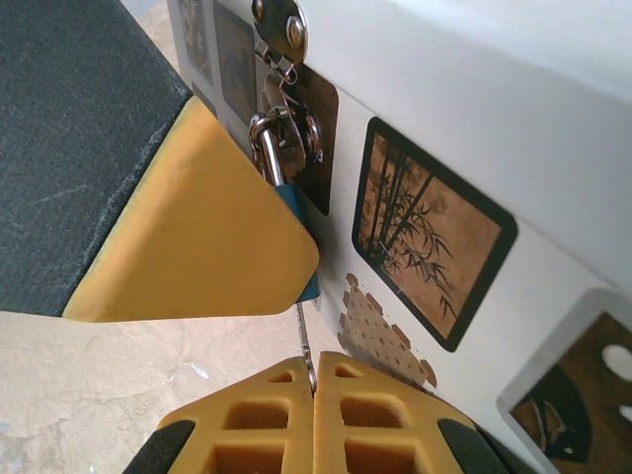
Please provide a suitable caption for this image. A robotic gripper approaches a padlocked, decorated box.
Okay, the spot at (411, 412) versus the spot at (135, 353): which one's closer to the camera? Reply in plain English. It's the spot at (411, 412).
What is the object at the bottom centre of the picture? It is a pair of yellow gripper fingers with recessed openings.
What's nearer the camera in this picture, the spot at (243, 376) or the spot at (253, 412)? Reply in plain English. The spot at (253, 412) sits closer.
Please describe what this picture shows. A gripper with yellow fingers holds a key near a padlock that hangs from the metal latch of a white box decorated with brown pictures, while a large dark grey and yellow object occupies the left side.
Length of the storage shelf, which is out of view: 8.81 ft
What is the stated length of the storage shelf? The stated length of the storage shelf is 8.81 ft.
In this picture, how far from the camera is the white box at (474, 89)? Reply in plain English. Close to 1.7 in.
